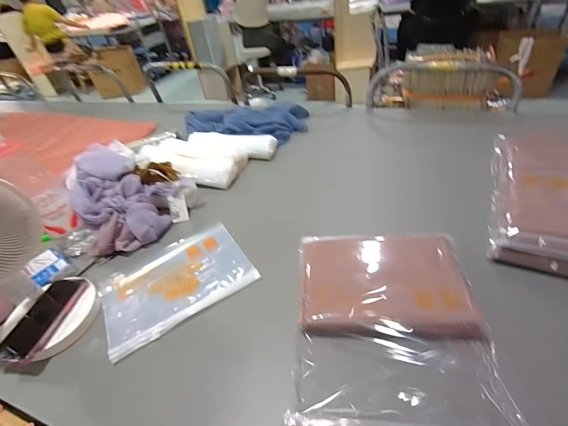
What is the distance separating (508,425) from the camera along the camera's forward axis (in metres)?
0.39

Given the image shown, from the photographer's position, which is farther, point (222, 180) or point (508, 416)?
point (222, 180)

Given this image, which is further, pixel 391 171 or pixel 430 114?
pixel 430 114

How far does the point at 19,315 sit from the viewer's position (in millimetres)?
590

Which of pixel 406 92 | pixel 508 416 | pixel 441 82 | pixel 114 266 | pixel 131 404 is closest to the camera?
pixel 508 416

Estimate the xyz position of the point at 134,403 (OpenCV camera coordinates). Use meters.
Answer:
(-0.241, 0.308, 0.487)

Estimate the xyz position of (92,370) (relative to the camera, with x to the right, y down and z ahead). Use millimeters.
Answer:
(-322, 265, 507)

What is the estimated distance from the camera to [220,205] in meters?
0.86

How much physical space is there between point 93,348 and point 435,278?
614 mm

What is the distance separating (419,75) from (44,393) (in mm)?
1307

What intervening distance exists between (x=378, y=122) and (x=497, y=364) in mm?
850

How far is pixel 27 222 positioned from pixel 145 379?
1.096 ft

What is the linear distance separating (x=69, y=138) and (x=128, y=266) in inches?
34.89

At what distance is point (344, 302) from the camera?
52.2 cm

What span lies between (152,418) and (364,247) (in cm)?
46.7

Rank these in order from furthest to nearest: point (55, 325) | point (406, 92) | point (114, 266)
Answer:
point (406, 92) > point (114, 266) > point (55, 325)

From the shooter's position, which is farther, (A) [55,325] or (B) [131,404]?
(A) [55,325]

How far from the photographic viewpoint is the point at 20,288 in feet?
2.06

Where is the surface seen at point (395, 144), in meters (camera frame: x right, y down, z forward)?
(0.349, -0.214, 0.937)

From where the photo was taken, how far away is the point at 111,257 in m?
0.72

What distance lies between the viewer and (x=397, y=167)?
0.84 metres

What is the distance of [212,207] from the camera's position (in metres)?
0.85

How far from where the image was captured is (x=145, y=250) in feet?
2.39
